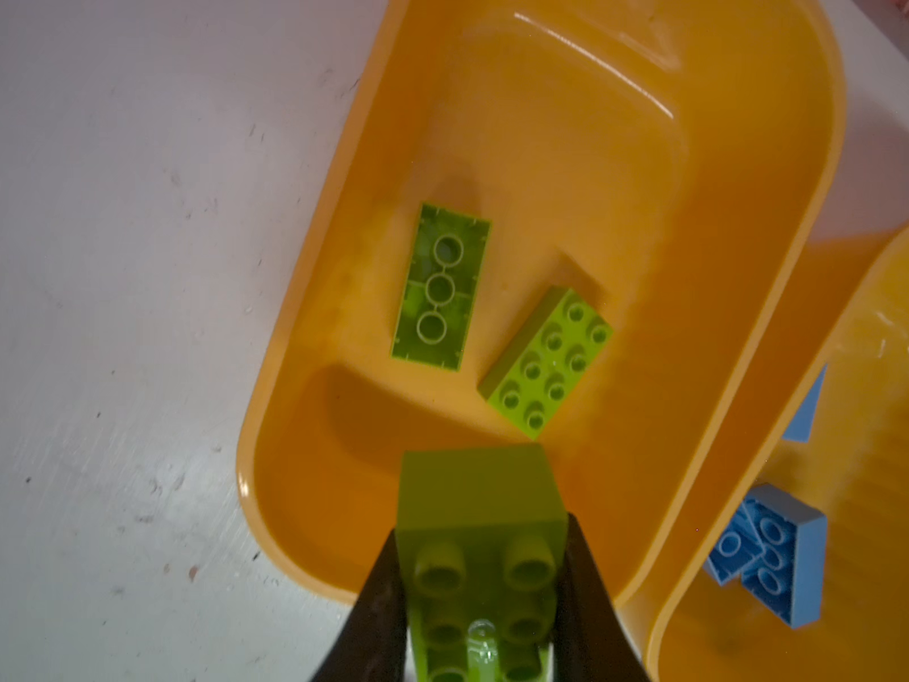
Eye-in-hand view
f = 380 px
Operator: If the picture were mirrored top-to-bottom, would the lime green lego @ (564, 335) then sit nearer the bottom edge than the blue lego @ (783, 576)?
Robot: yes
Operator: If a sheet were pulled sideways across the picture so it covered the lime green brick @ (480, 519) before the blue lego @ (783, 576), which side would it come from, left or right?
Robot: left
Operator: After the wrist spins the camera half a turn around its viewing axis, where would the blue lego @ (783, 576) be relative to the lime green lego @ (564, 335): left or right?
Robot: left
Operator: First claim: the lime green lego @ (564, 335) is nearer the camera than the lime green brick @ (480, 519). Second claim: the lime green brick @ (480, 519) is nearer the camera than the lime green lego @ (564, 335). Which is false, the first claim or the second claim?
Robot: the first claim
Operator: Trimming the picture strip by strip from its top, does the lime green brick @ (480, 519) survive longer than the lime green lego @ (564, 335)?
Robot: yes
Operator: Should the photographer's focus distance for the lime green lego @ (564, 335) be set farther or nearer compared with that for the lime green brick @ (480, 519)?
Robot: farther
